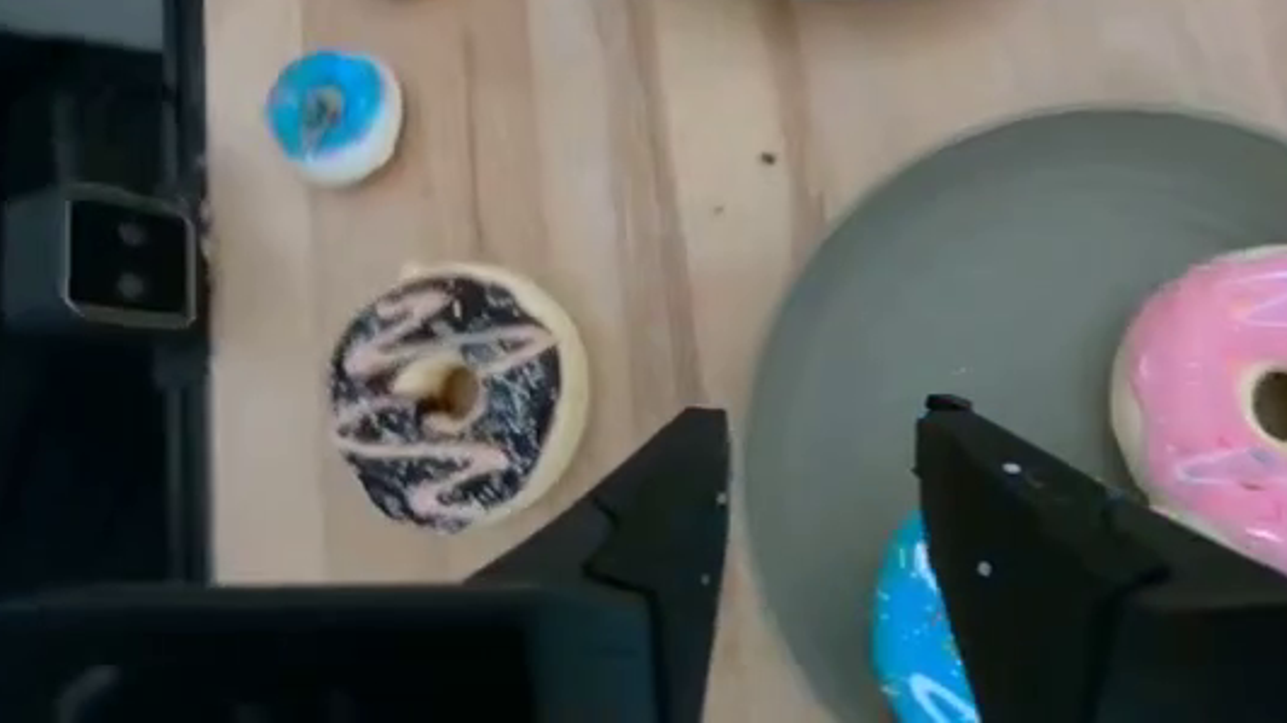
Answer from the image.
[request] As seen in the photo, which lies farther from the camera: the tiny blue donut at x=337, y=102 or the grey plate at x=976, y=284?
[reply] That's the tiny blue donut.
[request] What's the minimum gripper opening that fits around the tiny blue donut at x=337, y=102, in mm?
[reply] Around 47 millimeters across.
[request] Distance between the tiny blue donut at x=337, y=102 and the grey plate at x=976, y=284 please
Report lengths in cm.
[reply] Somewhere around 22.1 centimeters.
